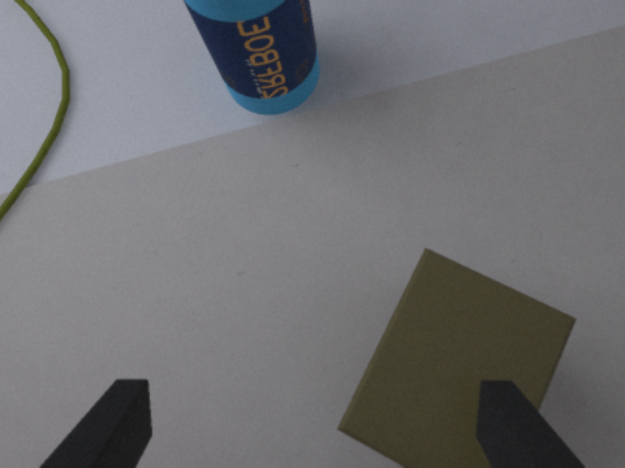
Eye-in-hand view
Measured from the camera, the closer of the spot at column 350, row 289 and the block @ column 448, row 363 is the block @ column 448, row 363.
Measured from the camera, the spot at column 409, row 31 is twenty-four centimetres away.
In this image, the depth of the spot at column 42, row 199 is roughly twenty-four centimetres.
